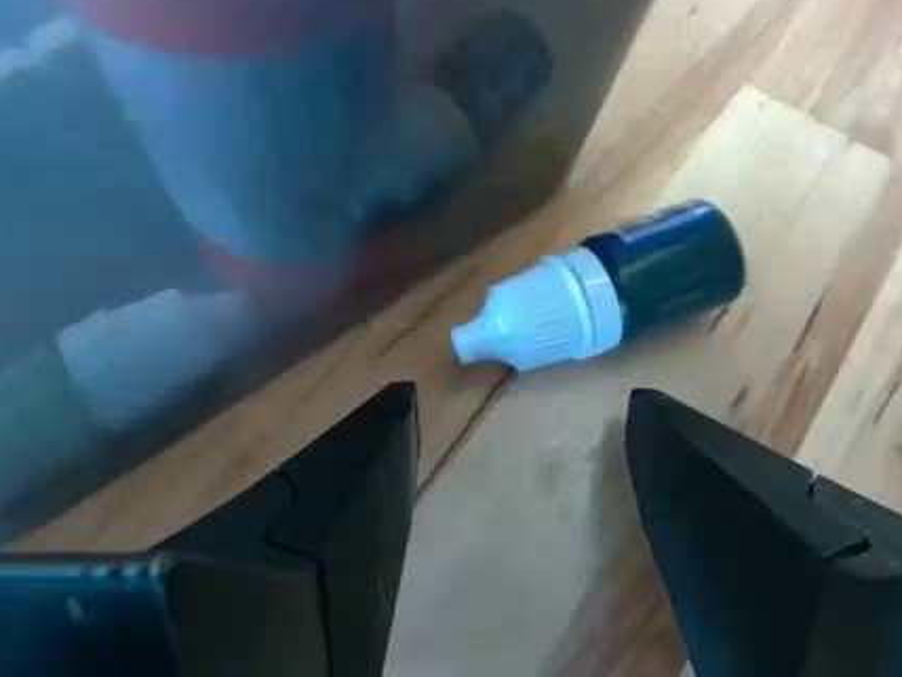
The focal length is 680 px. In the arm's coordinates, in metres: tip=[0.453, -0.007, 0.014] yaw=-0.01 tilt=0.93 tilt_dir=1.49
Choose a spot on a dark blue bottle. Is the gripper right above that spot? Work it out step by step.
Dark blue bottle: pixel (608, 285)
Where the gripper would land: (533, 427)
Error right in the image ≈ 0.010 m
Error up in the image ≈ 0.018 m
Image right, in the arm's axes = (cos(yaw), sin(yaw)) = (cos(-0.01), sin(-0.01)) = (1.000, -0.010)
Image up, in the arm's axes = (-sin(yaw), cos(yaw)) = (0.010, 1.000)
Move = error right × image right + error up × image up = 0.010 × (1.000, -0.010) + 0.018 × (0.010, 1.000) = (0.010, 0.018) m
New position = tip + move = (0.453, -0.007) + (0.010, 0.018) = (0.463, 0.011) m
Distance to move = √(0.010² + 0.018²) = 0.021 m
Lined up (within 0.02 m)? 0.021 ≥ 0.02, so no
